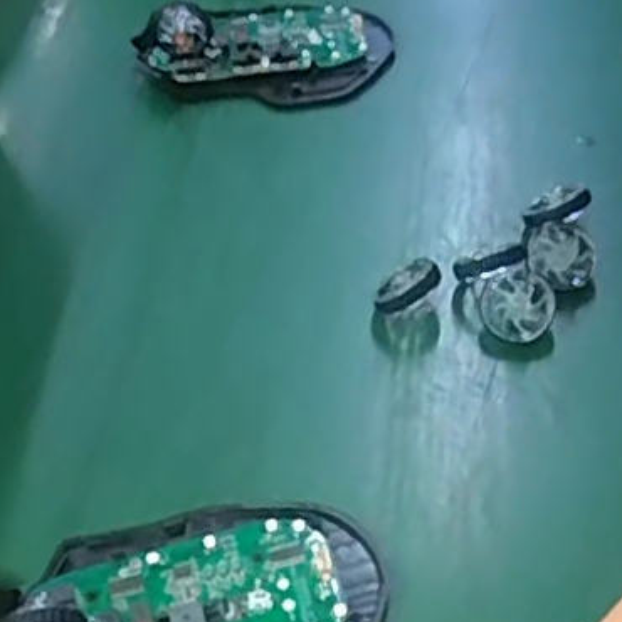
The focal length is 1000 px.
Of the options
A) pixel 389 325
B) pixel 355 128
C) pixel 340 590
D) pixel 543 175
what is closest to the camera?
pixel 340 590

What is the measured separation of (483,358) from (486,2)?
22.1 centimetres

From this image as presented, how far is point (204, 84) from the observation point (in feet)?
1.538

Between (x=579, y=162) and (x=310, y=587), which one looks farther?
(x=579, y=162)

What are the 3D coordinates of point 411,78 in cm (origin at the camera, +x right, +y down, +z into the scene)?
(4.8, -11.0, 47.6)

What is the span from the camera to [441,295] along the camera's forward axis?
0.373 m

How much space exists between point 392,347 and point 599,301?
0.079 meters

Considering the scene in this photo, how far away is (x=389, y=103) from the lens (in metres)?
0.463

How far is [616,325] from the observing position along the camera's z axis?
0.362 meters

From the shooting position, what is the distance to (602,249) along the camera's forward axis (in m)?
0.385

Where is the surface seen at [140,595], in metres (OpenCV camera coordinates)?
(-0.050, 0.084, 0.293)

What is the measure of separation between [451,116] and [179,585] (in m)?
0.259

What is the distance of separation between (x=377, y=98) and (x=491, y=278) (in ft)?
0.471

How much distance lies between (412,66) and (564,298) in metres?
0.169

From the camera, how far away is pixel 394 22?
501 mm

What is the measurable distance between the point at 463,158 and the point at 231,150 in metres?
0.105

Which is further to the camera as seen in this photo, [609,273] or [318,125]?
[318,125]

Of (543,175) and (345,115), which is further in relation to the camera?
(345,115)

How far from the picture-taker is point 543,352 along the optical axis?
0.352m

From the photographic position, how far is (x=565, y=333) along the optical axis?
1.171 ft

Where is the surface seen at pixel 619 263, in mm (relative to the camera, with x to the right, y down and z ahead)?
(119, -19, 380)

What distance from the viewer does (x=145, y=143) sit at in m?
0.467

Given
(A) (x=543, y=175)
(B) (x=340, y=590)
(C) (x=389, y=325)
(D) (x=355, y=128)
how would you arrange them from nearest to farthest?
(B) (x=340, y=590) < (C) (x=389, y=325) < (A) (x=543, y=175) < (D) (x=355, y=128)
